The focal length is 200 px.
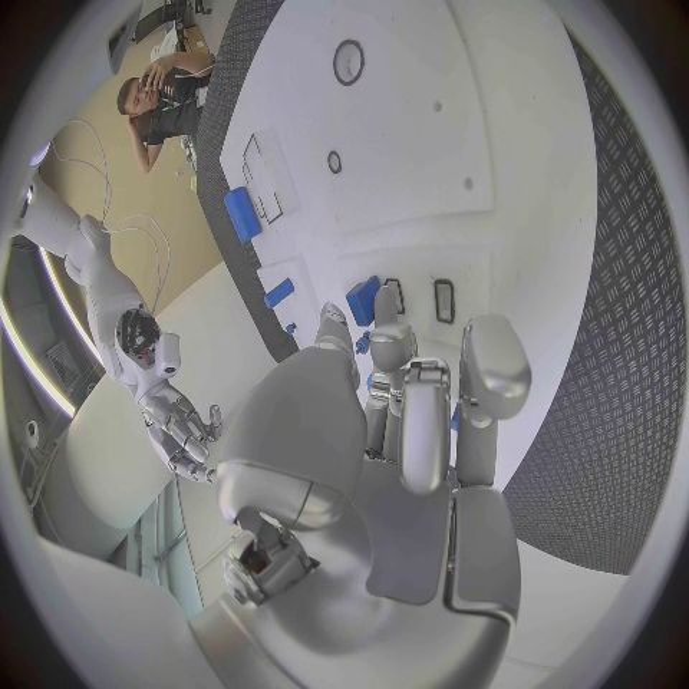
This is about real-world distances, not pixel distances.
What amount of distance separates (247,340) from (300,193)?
1437 millimetres

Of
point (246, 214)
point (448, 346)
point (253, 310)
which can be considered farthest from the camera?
point (253, 310)

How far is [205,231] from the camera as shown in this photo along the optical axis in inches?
40.92

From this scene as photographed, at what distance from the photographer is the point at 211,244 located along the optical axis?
1.104 metres

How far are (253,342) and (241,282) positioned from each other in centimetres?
105.4

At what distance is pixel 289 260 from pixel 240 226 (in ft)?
0.278

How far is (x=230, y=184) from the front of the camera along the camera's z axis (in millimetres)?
232

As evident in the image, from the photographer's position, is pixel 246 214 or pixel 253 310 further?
pixel 253 310

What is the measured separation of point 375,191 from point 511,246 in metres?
0.076

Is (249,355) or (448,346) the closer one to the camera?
(448,346)

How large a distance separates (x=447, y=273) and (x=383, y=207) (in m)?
0.046

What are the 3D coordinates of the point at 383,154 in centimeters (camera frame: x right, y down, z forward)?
(1.9, -8.0, 8.1)

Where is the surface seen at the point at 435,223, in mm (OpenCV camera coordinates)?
(47, -53, 89)

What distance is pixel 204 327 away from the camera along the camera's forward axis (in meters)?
1.154

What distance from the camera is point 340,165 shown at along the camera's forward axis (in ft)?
0.333

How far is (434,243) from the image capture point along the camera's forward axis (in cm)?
9.5

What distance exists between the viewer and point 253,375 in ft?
4.781

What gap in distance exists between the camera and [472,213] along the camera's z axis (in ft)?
0.236

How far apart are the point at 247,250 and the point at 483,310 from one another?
1.241 ft

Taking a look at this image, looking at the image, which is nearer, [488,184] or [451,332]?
[488,184]

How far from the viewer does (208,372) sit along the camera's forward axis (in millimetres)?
1216

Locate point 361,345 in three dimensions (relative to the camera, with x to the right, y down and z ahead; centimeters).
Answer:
(1.3, -0.2, 18.3)

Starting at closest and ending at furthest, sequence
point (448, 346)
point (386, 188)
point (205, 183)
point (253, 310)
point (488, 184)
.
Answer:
point (488, 184), point (386, 188), point (448, 346), point (205, 183), point (253, 310)
